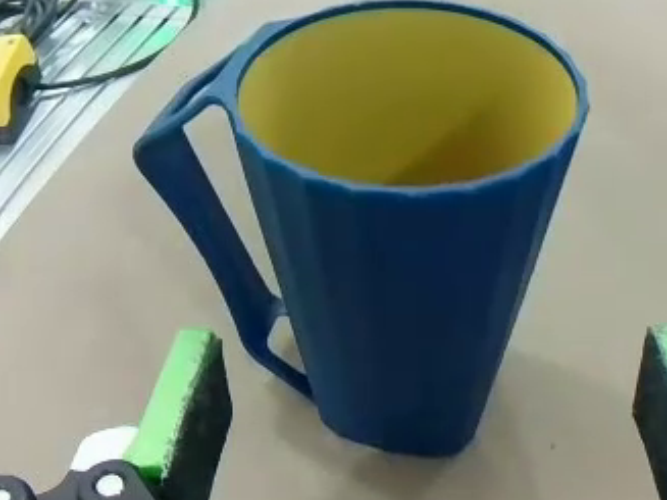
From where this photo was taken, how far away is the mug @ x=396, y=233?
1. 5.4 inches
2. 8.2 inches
1. 5.4 inches

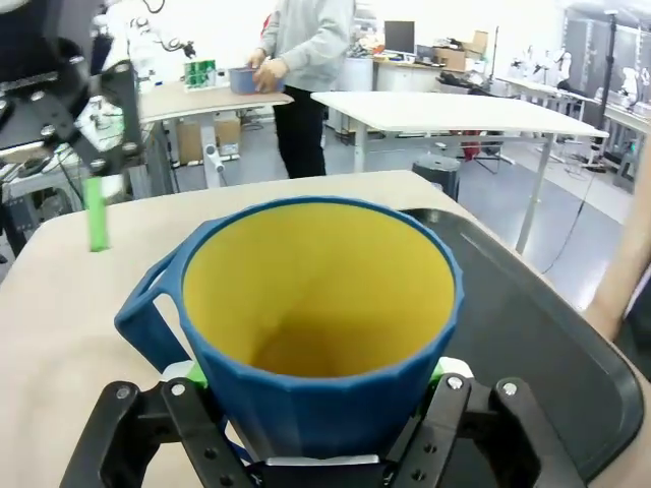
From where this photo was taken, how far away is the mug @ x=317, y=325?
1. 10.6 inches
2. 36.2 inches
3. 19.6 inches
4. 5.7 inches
4. 5.7 inches

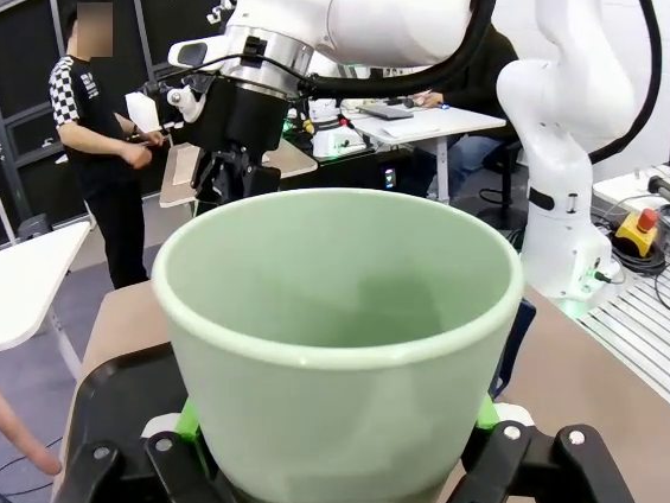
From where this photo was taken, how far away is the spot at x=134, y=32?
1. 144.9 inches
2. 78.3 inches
1. 144.9 inches

